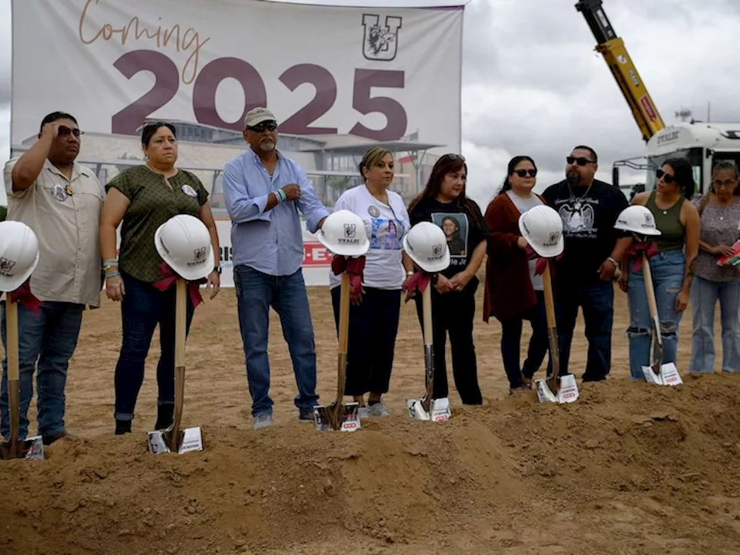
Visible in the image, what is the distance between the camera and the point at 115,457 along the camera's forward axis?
3.81m

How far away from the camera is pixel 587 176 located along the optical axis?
603 centimetres

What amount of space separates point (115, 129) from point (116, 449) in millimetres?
5912

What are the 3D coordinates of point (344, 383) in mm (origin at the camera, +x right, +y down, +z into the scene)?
(-143, 607, 4724)

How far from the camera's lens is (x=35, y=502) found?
3.45m

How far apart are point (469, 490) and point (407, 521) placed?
44 cm

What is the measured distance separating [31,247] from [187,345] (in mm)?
5766

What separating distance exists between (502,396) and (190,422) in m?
2.60

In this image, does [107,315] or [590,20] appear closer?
[107,315]

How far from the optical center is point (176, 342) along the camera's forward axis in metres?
4.17

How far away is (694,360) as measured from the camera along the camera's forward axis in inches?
250

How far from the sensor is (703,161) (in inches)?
568

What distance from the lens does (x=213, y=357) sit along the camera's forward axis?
357 inches

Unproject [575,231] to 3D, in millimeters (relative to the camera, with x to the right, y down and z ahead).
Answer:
(1495, -334, 5996)

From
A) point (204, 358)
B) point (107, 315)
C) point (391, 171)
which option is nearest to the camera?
point (391, 171)

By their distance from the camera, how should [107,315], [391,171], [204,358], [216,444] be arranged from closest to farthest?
[216,444] < [391,171] < [204,358] < [107,315]

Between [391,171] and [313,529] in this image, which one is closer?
[313,529]

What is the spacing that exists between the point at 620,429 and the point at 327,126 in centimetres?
615

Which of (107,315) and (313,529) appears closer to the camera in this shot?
(313,529)

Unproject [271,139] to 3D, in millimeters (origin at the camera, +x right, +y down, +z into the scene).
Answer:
(-589, -829, 4945)

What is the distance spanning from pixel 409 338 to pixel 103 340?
3820 mm

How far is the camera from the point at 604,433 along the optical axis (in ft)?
15.5

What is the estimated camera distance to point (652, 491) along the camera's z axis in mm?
4355
